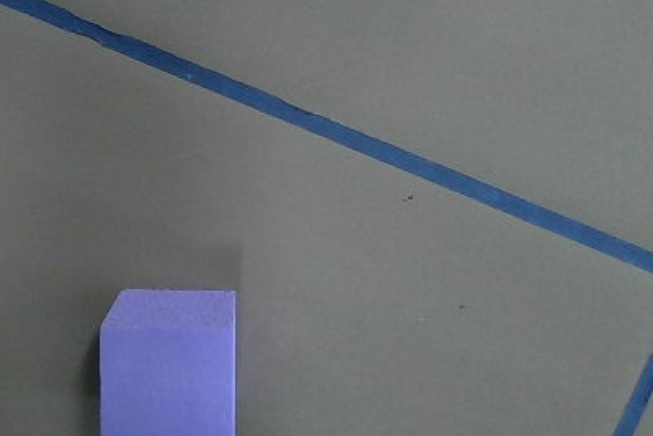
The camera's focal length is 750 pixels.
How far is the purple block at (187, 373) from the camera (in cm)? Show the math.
Real span ≈ 5.9 cm
Edge pixels: (102, 373), (234, 373)
Span in pixels = 234 - 102 = 132 px
Depth = focal length · real span / span in pixels = 750 · 5.9 / 132 = 33.5 cm
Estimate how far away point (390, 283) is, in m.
0.395
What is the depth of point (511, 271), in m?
0.395
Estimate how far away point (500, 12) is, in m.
0.383
